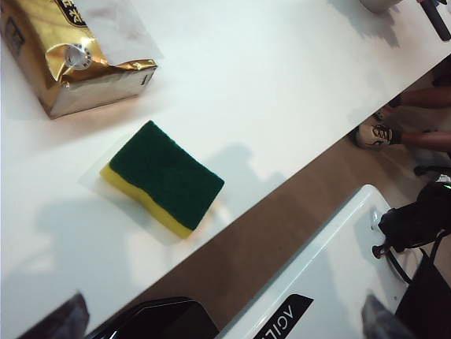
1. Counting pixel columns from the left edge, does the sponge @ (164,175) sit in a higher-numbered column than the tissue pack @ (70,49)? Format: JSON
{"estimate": "yes"}
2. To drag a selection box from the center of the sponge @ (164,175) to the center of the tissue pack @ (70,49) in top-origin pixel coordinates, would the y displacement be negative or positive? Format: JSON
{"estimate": "negative"}
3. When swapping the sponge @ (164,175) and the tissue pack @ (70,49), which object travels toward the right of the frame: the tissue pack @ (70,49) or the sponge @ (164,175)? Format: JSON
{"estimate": "the tissue pack"}
